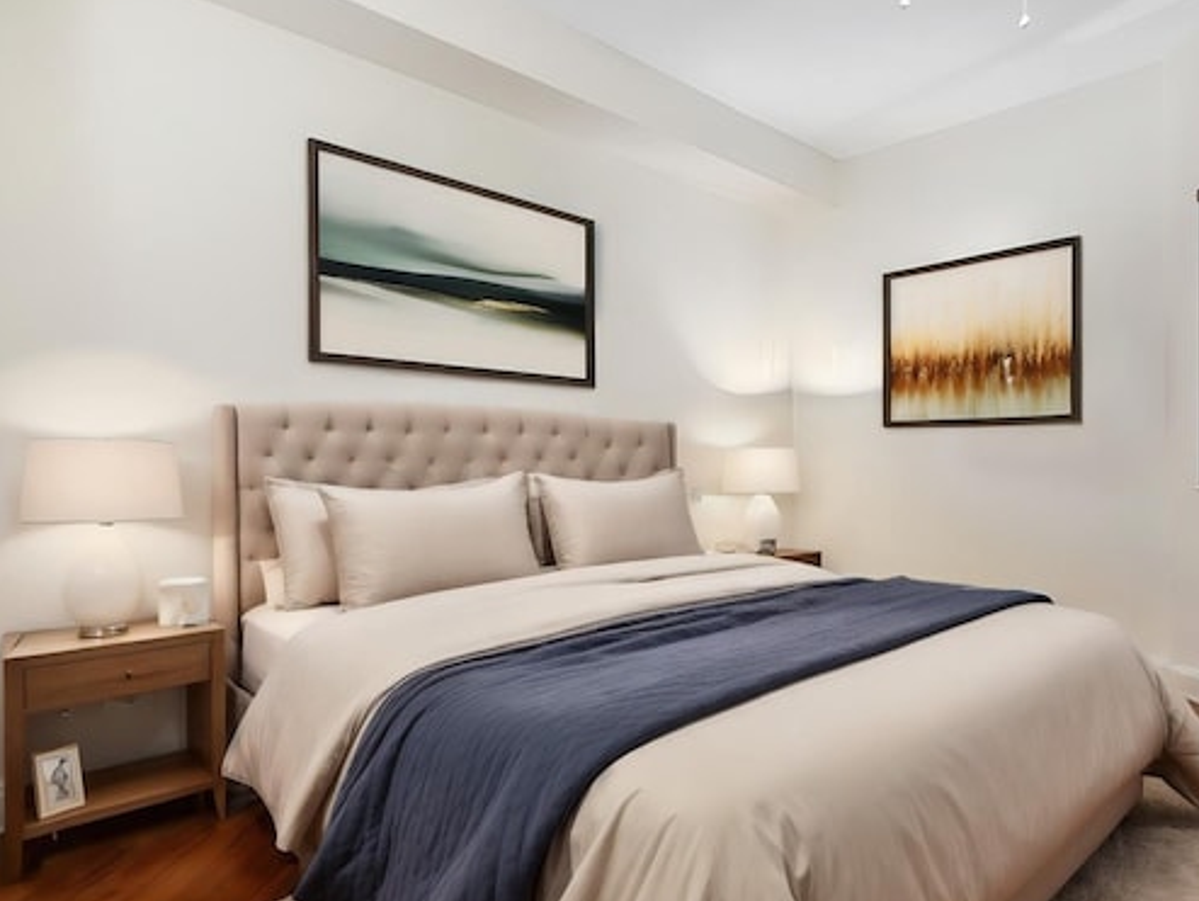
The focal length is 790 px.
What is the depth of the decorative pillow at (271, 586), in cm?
262.5
